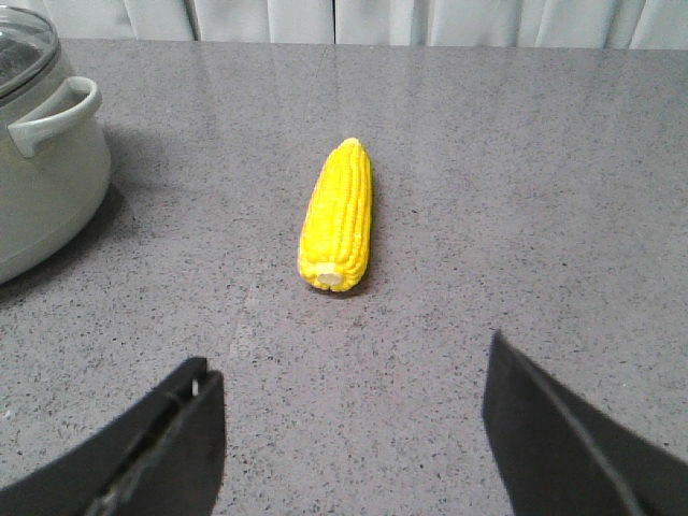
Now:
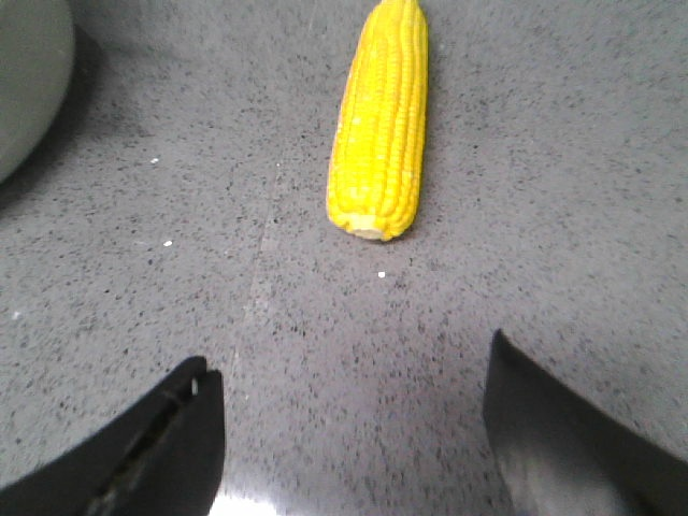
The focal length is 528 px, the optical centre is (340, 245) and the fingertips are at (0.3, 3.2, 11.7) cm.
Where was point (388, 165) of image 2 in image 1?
[343, 228]
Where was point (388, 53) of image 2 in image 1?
[342, 169]
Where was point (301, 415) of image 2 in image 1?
[275, 419]
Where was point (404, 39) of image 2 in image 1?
[353, 163]
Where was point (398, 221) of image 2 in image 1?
[352, 268]
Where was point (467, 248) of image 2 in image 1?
[408, 299]
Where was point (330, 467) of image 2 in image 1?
[300, 457]
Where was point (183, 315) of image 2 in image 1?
[177, 353]
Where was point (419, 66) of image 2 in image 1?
[365, 178]
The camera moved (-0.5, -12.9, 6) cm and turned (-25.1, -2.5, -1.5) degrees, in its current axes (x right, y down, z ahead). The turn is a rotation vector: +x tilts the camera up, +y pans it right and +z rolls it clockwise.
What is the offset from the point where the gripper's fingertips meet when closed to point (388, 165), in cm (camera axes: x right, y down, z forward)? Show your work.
Match in image 1: (343, 228)
Lens distortion: small
With the camera's turn undone = (343, 228) rotated by (25.1, 2.5, 1.5) degrees = (372, -23)
Disparity in y = -23 − 165 = -188 px
Pixels from centre = -23 − 245 = -268 px
Depth = (focal length × move down − pixels from centre × move ahead) ÷ disparity = (528 × (-12.9) − (-268) × 6) ÷ (-188) = (-6811.2 − (-1608)) ÷ (-188) = -5203.2 ÷ (-188) = 27.7 cm
Right of the camera = (x − centre x) × depth ÷ focal length = (388 − 340) × 27.7 ÷ 528 = 2.5 cm
Down from the camera = (y − centre y) × depth ÷ focal length = (165 − 245) × 27.7 ÷ 528 = -4.2 cm
From the fingertips = (right, down, depth) − fingertips = (2.5, -4.2, 27.7) − (0.3, 3.2, 11.7) = (2.2, -7.4, 16.0) cm
Between the fingers? no
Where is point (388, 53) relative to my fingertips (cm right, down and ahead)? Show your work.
Match in image 1: (342, 169)
Lens distortion: small
With the camera's turn undone = (342, 169) rotated by (25.1, 2.5, 1.5) degrees = (374, -102)
Disparity in y = -102 − 53 = -155 px
Pixels from centre = -102 − 245 = -347 px
Depth = (focal length × move down − pixels from centre × move ahead) ÷ disparity = (528 × (-12.9) − (-347) × 6) ÷ (-155) = (-6811.2 − (-2082)) ÷ (-155) = -4729.2 ÷ (-155) = 30.5 cm
Right of the camera = (x − centre x) × depth ÷ focal length = (388 − 340) × 30.5 ÷ 528 = 2.8 cm
Down from the camera = (y − centre y) × depth ÷ focal length = (53 − 245) × 30.5 ÷ 528 = -11.1 cm
From the fingertips = (right, down, depth) − fingertips = (2.8, -11.1, 30.5) − (0.3, 3.2, 11.7) = (2.5, -14.3, 18.8) cm
Between the fingers? no
